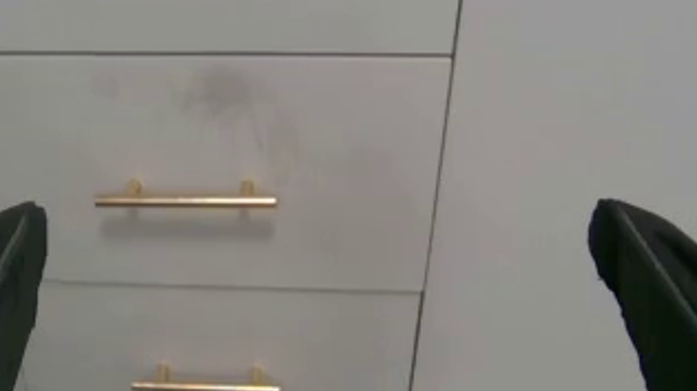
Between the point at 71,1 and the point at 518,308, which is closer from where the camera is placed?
the point at 71,1

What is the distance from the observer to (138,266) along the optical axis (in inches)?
26.06

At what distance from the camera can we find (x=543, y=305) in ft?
2.292

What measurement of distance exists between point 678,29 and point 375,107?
0.221 m

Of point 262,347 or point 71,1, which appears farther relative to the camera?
point 262,347

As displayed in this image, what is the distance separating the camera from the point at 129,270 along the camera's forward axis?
26.18 inches

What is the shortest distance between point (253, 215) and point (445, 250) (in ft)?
0.573

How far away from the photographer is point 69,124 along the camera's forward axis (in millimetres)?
575

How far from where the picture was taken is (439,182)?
2.029 feet

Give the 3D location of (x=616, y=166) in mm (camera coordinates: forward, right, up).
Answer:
(615, 214, 22)

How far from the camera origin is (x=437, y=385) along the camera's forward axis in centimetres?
76.0

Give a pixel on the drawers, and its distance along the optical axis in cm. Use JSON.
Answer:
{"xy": [195, 129], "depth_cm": 58.0}

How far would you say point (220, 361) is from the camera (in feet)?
2.410

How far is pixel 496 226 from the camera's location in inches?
25.41

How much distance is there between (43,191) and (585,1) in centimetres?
45.5

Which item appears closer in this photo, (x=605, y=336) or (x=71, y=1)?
(x=71, y=1)

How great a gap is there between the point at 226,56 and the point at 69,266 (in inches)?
10.48

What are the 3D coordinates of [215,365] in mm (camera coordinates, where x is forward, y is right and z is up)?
(739, -139, -178)
